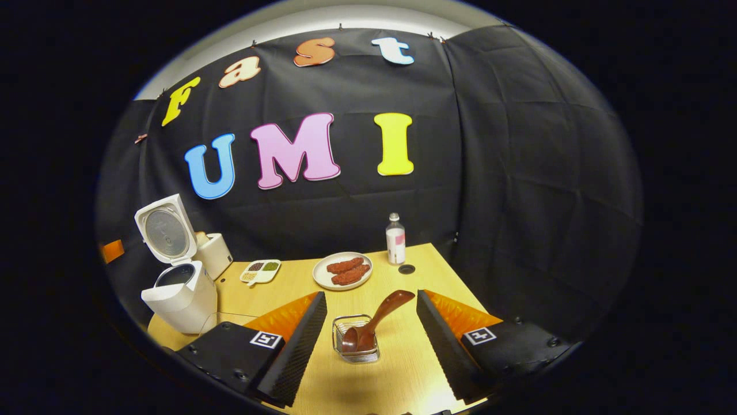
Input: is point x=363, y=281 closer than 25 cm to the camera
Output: no
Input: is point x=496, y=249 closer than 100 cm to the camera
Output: yes
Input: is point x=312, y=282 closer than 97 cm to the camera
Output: yes
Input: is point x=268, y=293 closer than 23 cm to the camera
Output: no
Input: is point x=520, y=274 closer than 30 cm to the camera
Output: no
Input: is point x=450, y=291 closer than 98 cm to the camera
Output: yes
